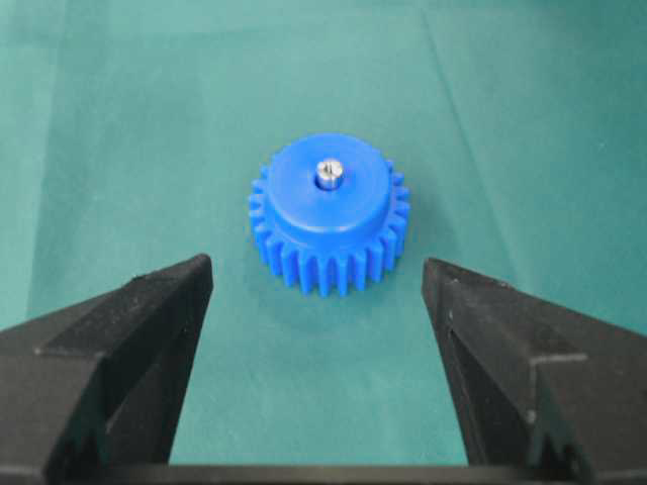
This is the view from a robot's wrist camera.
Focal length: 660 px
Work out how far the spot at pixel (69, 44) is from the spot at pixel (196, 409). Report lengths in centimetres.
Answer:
26.5 cm
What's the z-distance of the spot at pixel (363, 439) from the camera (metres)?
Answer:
0.286 m
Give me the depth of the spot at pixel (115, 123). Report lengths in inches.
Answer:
15.3 in
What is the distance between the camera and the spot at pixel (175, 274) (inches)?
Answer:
5.3 in
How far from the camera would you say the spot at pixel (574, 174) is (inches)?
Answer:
14.2 in
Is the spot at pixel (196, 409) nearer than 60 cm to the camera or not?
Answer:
yes
